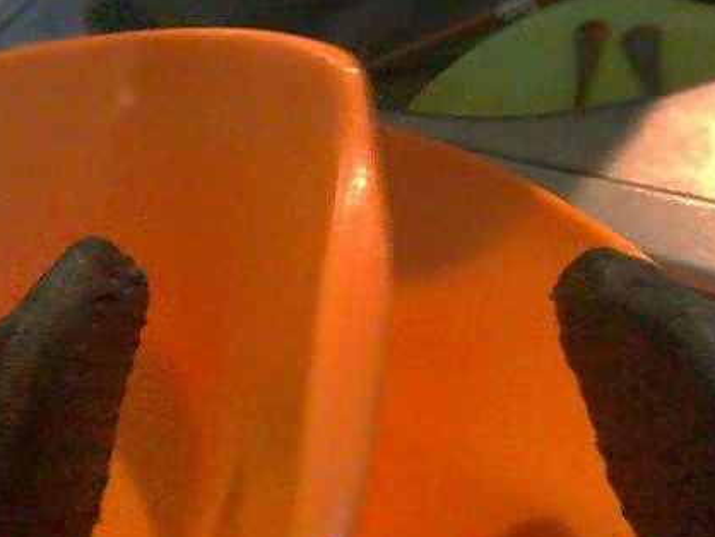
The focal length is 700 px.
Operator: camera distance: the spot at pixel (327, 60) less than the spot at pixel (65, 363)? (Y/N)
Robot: N.
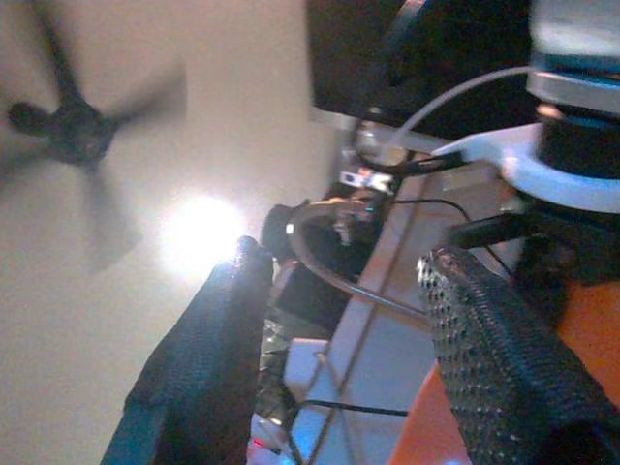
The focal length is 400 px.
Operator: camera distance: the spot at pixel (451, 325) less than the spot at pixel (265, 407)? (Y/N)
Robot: Y.
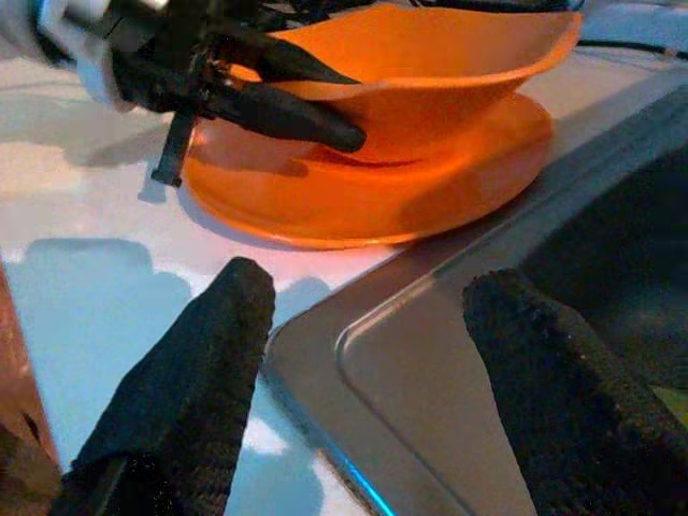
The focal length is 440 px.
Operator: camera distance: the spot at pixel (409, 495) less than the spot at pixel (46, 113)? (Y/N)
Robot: Y.
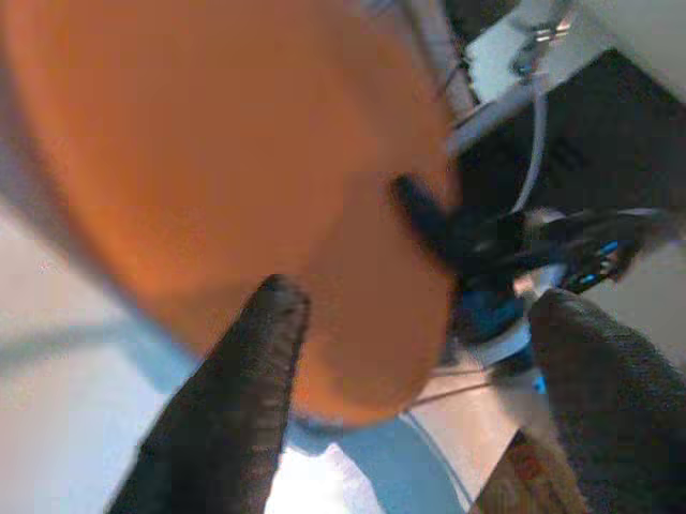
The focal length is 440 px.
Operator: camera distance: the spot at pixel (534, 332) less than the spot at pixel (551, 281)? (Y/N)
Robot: Y.
